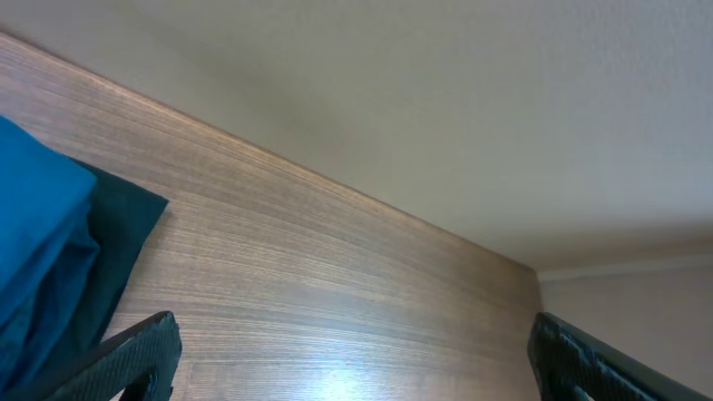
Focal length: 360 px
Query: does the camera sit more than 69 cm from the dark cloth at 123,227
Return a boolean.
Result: False
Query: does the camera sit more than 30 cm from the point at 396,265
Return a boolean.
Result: True
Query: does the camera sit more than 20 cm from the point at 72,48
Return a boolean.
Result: True
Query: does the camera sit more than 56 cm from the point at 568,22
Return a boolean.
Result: False
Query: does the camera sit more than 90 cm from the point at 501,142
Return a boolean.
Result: False
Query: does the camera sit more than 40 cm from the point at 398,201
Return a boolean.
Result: True
